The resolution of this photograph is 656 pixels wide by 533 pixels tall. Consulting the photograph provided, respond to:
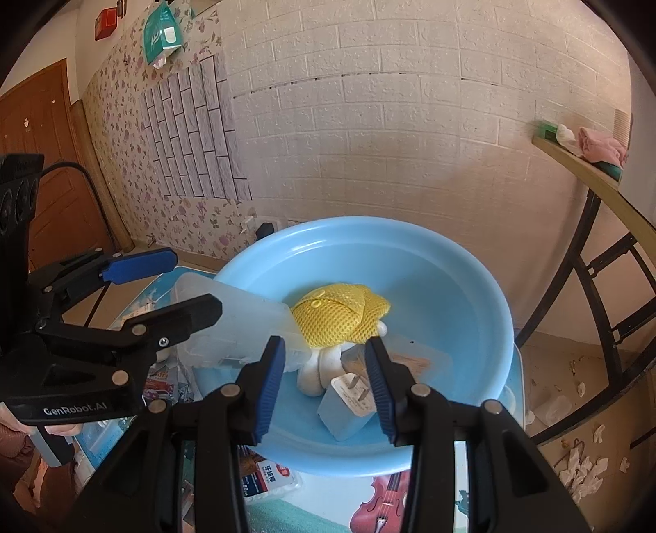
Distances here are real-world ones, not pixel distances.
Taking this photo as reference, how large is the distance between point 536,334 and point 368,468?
987mm

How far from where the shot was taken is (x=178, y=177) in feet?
3.215

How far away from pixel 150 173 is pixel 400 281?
142.4cm

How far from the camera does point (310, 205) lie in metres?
0.805

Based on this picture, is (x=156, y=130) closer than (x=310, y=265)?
No

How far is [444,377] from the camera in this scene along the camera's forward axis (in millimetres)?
158

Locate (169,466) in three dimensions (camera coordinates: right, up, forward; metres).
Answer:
(-0.043, -0.053, 0.044)

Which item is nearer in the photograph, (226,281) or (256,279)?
(226,281)

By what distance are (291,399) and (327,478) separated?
82mm

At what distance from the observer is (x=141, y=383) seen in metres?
0.072

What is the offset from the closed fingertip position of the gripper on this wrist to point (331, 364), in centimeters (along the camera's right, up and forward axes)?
(0.3, -3.9, 7.9)

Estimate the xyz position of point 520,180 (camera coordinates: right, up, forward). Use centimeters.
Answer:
(49.4, 24.5, 46.2)

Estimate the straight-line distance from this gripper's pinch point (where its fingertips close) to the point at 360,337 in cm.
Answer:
8.9

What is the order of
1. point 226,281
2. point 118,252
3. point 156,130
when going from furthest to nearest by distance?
point 118,252 → point 156,130 → point 226,281

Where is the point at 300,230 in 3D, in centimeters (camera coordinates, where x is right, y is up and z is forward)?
(-2.9, 5.1, 27.5)

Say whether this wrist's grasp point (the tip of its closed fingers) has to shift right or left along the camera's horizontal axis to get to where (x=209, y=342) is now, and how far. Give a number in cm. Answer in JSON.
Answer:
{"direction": "left", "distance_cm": 7.1}

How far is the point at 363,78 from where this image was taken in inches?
18.75

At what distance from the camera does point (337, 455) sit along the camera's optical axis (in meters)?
0.102

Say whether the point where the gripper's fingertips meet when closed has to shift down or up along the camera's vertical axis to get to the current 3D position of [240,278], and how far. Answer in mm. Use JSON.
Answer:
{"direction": "up", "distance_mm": 35}

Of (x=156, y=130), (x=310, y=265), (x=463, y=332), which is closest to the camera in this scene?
(x=463, y=332)

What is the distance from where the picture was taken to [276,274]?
0.270 meters

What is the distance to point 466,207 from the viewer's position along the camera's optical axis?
58.8 centimetres

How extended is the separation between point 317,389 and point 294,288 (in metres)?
0.120

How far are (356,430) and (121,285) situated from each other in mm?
1852

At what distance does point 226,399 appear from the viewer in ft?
0.228

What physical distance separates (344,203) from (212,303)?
680 mm

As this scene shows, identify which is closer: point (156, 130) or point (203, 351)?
point (203, 351)
